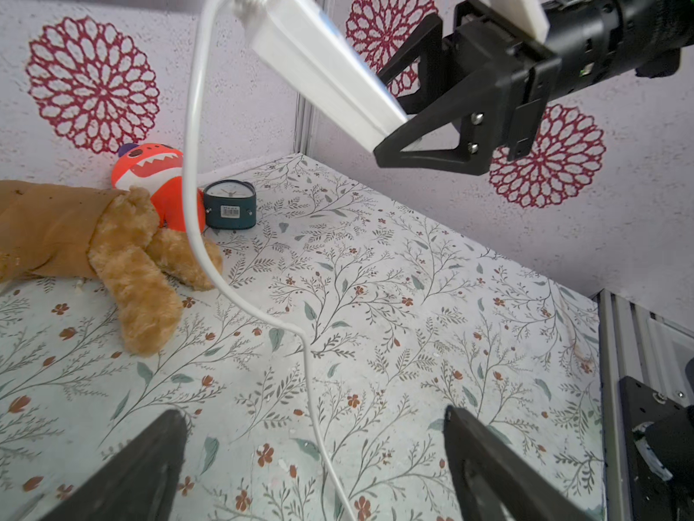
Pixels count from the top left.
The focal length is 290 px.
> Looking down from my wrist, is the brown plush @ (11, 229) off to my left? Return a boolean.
true
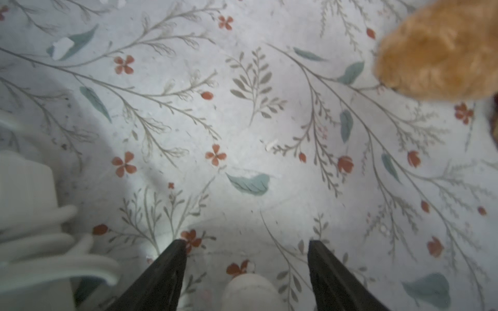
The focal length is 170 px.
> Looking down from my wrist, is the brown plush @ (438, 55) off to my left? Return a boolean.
false
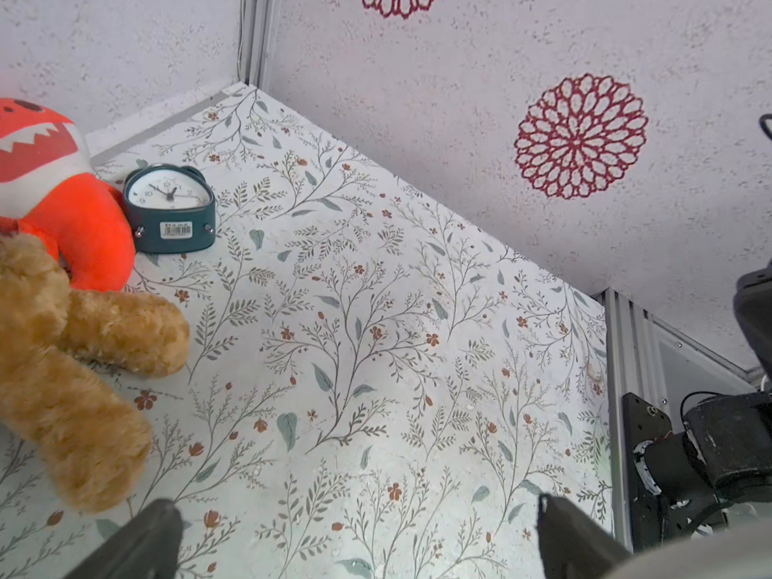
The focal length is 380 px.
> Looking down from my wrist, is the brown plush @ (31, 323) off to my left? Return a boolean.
true
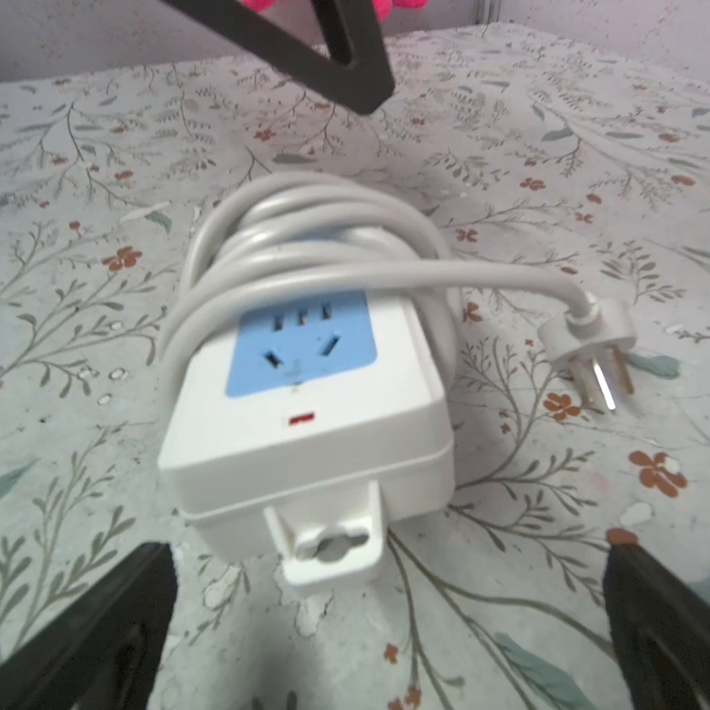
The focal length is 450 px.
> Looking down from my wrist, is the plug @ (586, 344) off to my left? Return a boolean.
false
